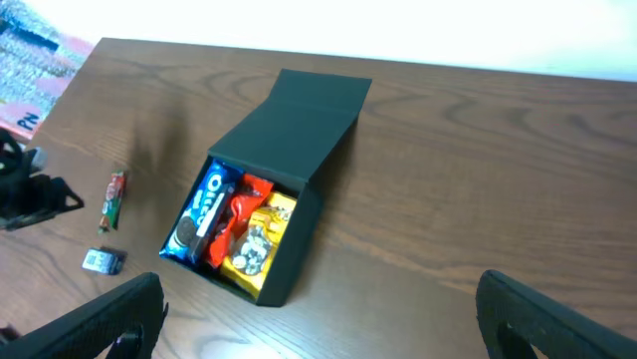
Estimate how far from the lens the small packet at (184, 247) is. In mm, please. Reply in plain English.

The distance between the lens and the small packet at (184, 247) is 489 mm.

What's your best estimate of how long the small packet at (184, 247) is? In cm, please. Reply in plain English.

At full length, the small packet at (184, 247) measures close to 16.6 cm.

